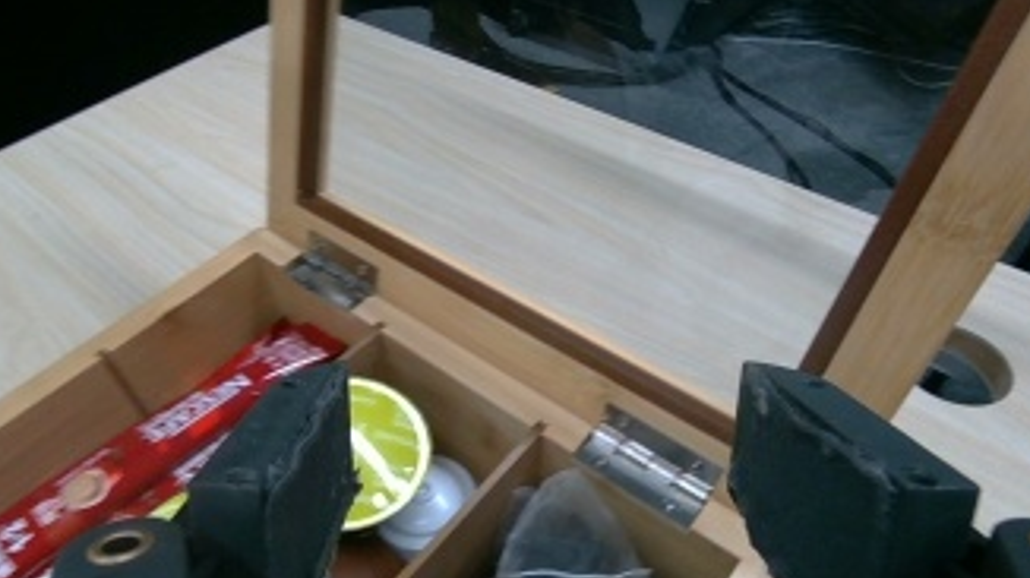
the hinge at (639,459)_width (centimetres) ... 1.9
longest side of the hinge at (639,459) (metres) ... 0.037
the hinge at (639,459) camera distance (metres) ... 0.203
